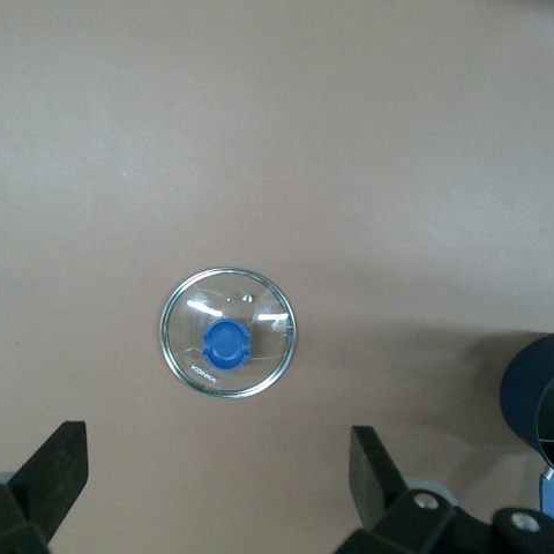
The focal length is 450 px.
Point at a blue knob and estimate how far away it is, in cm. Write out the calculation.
Pixel: (226, 339)
Edge pixels: (226, 320), (226, 369)
Span in pixels = 369 - 320 = 49 px
Physical span ~ 5.9 cm
Depth = focal length * physical span / span in pixels = 450 * 5.9 / 49 = 54.2 cm
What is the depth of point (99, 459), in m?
0.601
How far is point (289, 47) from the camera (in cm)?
52.9
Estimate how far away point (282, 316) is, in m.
0.575
